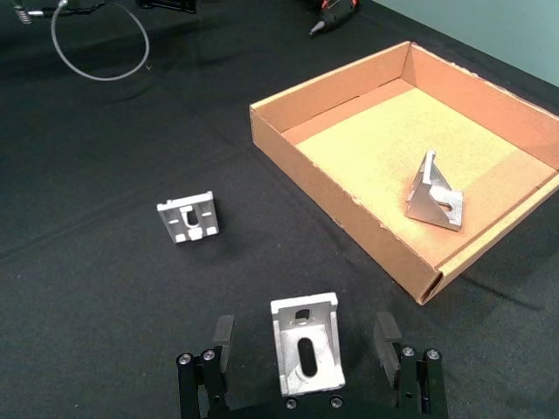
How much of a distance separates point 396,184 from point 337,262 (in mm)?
93

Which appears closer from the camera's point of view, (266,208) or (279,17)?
(266,208)

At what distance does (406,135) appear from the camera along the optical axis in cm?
32.6

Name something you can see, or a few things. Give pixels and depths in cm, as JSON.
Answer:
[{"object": "angle iron", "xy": [308, 343], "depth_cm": 20.2}]

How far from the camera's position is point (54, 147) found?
0.318 m

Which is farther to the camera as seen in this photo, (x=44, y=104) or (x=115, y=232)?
(x=44, y=104)

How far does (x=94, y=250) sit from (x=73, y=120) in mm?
167

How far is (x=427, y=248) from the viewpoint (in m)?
0.248

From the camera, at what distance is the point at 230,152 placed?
0.313 m

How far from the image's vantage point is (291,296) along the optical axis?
22.7 cm

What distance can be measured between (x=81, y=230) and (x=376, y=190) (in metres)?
0.234

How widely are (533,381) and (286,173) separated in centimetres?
21.5

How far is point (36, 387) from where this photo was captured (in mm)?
194

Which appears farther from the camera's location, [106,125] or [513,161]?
[106,125]

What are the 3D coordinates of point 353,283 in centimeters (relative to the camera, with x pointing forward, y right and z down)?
(23.2, 5.0, 4.9)

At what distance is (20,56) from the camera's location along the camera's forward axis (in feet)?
1.373

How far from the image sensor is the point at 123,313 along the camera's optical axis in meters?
0.220

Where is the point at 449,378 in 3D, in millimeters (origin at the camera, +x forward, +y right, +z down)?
(196, 98, 97)
